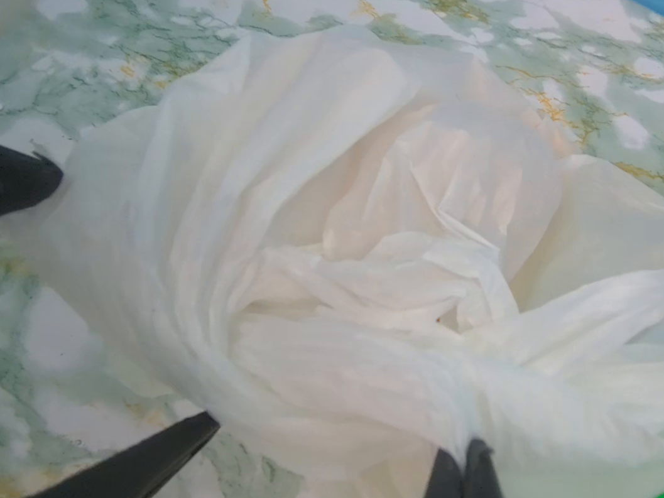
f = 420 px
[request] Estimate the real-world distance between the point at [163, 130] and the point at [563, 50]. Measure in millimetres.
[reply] 319 millimetres
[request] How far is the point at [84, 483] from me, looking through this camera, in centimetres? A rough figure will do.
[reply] 10 centimetres
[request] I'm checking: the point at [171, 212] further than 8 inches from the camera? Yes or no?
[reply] no
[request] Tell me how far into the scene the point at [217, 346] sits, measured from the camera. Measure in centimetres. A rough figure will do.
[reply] 13 centimetres
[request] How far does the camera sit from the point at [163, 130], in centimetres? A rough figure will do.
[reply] 16 centimetres
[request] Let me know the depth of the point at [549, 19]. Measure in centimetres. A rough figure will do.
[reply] 33 centimetres
